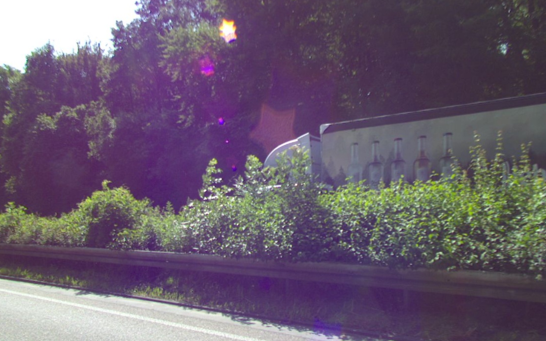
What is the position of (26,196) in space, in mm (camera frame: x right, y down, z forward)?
(-25772, 2564, 49740)

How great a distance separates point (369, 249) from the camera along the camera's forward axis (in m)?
6.59

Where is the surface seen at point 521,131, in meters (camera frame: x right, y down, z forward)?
(6.03, -0.90, 12.52)

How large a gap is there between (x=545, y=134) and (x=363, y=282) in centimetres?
793

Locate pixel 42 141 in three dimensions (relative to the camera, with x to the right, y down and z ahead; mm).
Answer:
(-19540, -2353, 40751)

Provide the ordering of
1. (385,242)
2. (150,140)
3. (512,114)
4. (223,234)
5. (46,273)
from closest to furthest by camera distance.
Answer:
(385,242) → (223,234) → (46,273) → (512,114) → (150,140)

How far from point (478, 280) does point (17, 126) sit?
47.9 m

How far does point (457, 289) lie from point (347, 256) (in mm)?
1525

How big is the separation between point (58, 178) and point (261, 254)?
43080 millimetres

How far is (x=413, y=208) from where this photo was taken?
7.44 m

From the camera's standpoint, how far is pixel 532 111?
40.8 feet

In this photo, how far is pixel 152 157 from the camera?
3749 cm

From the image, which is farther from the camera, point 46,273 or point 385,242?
point 46,273

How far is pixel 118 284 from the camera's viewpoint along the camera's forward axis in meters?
9.71

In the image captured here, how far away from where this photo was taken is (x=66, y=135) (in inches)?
1676

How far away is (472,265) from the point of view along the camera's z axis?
5.91m

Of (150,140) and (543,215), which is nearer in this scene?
(543,215)

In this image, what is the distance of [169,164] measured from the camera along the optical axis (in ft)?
118

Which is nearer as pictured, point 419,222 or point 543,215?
point 543,215

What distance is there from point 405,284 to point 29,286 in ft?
28.1

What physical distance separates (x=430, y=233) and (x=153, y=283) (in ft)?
18.3

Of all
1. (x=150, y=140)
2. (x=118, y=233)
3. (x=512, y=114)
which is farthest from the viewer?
(x=150, y=140)

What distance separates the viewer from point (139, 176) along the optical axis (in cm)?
3552
